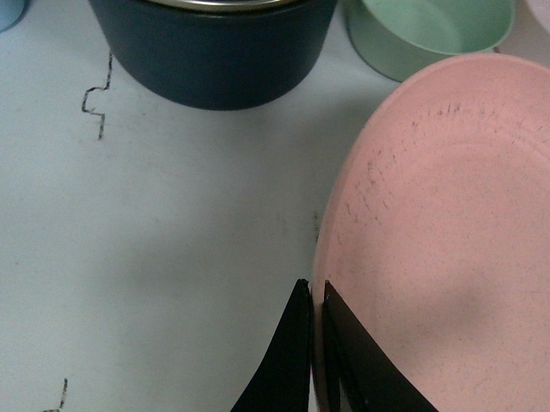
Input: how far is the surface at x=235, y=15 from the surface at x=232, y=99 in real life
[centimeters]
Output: 7.0 cm
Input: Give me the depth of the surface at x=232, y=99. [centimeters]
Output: 22.1 cm
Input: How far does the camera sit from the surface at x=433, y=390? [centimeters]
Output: 13.3 cm
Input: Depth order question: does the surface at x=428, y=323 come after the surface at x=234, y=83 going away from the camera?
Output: no
